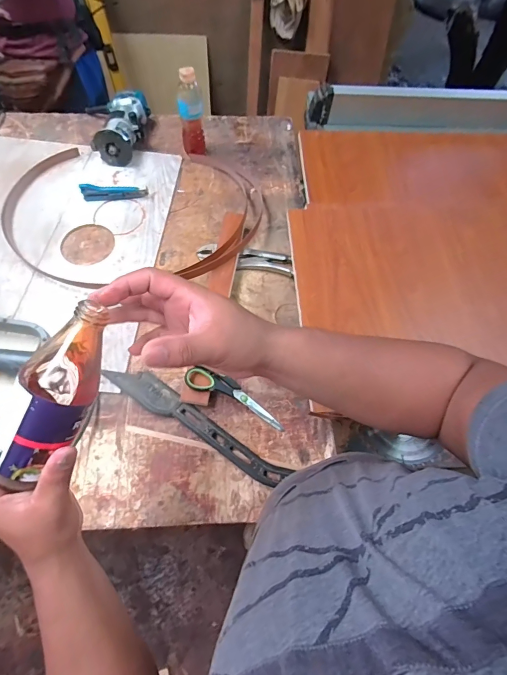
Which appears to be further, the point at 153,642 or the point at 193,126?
the point at 153,642

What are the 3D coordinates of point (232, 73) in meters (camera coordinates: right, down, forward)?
(-0.101, -1.284, 1.752)

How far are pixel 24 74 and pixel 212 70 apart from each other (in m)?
0.971

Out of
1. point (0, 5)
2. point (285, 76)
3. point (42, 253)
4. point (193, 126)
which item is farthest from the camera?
point (285, 76)

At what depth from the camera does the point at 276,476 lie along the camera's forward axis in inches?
23.22

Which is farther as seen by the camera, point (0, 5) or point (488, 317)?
point (0, 5)

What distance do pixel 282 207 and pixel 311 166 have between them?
12.2 cm

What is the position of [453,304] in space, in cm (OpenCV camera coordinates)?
(36.3, -6.1, 65.7)

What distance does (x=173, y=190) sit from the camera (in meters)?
0.852

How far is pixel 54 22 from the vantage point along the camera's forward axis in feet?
3.325

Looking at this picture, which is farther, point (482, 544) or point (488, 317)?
point (488, 317)

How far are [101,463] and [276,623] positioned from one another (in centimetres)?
43.7

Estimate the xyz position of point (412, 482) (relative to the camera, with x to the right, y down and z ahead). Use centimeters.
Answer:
(11.9, 10.9, 27.1)

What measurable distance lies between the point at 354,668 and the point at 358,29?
6.968ft

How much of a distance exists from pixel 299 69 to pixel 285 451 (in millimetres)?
1810

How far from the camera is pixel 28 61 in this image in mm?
1048

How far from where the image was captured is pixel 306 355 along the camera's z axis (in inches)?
12.57

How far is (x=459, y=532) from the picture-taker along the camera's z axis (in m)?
0.205

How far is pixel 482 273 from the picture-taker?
70.0 centimetres

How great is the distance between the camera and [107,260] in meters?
0.762

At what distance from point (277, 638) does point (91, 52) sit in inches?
60.52

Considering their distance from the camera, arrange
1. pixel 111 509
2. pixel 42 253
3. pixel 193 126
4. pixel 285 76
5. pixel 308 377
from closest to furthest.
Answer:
pixel 308 377 → pixel 111 509 → pixel 42 253 → pixel 193 126 → pixel 285 76

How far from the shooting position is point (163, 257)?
0.772 m
